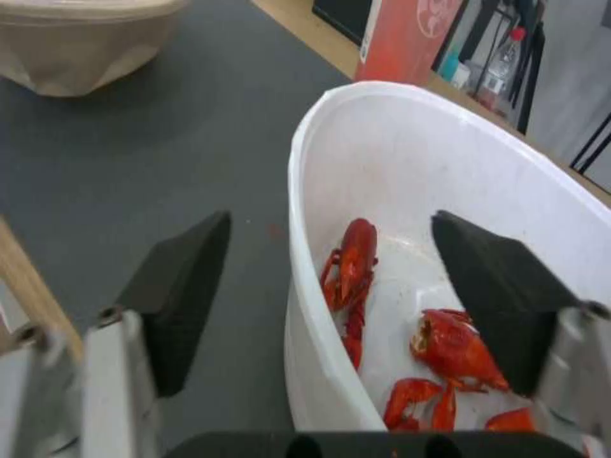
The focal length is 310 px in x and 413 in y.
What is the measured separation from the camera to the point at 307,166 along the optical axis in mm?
148

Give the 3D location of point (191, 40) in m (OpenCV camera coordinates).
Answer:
(-0.137, -0.167, 0.364)

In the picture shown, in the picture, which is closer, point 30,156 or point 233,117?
point 30,156

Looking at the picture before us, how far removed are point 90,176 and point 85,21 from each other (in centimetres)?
7.4

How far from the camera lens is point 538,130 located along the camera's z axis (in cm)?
234.5

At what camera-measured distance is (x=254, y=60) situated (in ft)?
1.28

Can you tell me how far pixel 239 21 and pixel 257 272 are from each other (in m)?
0.35

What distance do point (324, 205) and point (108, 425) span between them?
153 millimetres

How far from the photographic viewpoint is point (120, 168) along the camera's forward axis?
0.22 meters

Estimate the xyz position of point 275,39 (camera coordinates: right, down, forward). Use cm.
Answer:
(-4.8, -20.8, 45.1)

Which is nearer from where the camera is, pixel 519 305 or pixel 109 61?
pixel 519 305

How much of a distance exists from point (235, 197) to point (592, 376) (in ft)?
0.71

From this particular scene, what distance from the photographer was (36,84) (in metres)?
0.22

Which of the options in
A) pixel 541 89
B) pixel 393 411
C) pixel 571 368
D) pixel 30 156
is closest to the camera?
pixel 571 368

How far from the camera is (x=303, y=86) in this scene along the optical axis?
0.40 meters

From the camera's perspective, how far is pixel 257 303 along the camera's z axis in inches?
7.74

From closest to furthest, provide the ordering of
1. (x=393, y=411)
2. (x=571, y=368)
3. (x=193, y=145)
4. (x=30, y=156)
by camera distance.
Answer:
(x=571, y=368) → (x=393, y=411) → (x=30, y=156) → (x=193, y=145)

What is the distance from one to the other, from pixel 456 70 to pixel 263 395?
3.216ft

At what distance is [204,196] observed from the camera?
233 mm

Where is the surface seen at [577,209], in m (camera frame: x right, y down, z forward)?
(0.179, -0.009, 0.204)

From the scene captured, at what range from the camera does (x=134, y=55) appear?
0.834ft

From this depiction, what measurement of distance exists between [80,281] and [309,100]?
0.927ft

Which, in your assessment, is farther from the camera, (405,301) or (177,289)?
(405,301)
